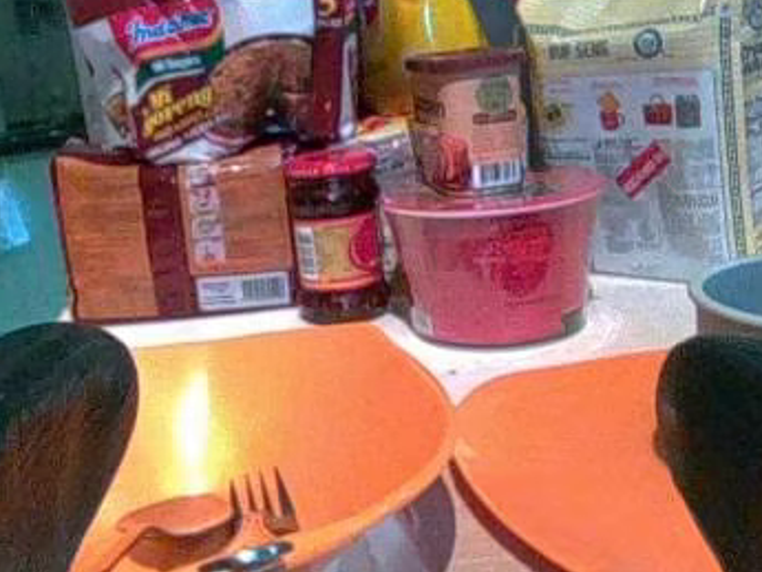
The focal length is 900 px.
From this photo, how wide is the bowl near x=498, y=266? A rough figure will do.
10 centimeters
